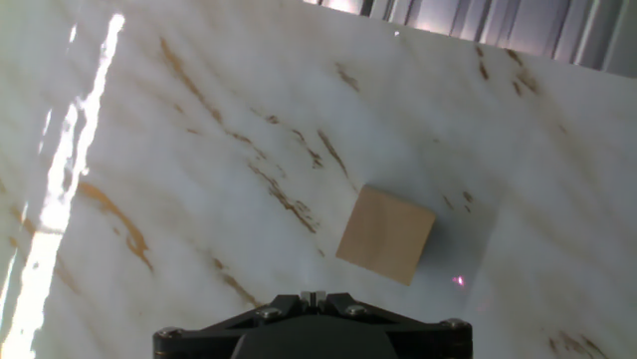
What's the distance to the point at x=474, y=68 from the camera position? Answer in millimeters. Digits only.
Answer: 385
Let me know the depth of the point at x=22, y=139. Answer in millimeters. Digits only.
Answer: 440
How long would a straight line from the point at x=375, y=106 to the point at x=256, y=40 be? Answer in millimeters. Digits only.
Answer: 124
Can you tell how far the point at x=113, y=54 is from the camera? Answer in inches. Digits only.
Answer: 16.8
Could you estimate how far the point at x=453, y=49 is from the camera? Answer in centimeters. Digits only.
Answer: 38.7
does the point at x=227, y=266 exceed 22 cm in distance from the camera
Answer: yes
